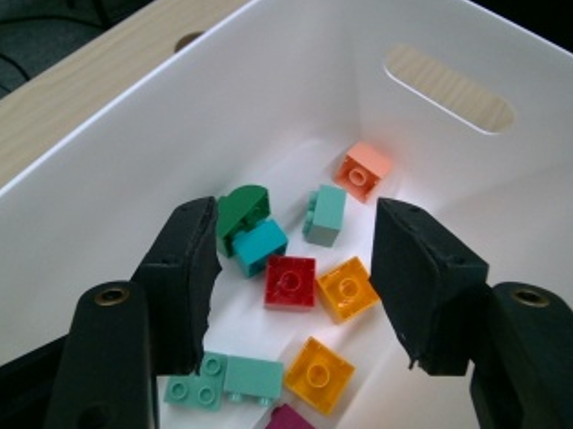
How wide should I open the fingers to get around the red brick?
33 millimetres.
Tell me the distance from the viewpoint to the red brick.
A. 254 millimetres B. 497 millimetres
A
